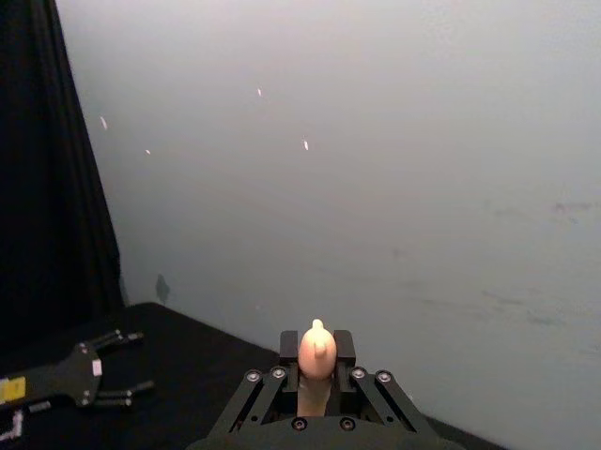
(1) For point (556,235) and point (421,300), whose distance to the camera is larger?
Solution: point (421,300)
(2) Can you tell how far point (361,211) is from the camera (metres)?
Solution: 0.485 m
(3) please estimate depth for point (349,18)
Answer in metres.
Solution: 0.435 m
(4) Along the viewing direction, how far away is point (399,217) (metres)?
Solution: 0.453 m
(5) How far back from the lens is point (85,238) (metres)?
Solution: 0.940 m
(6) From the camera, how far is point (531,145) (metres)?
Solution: 0.348 m
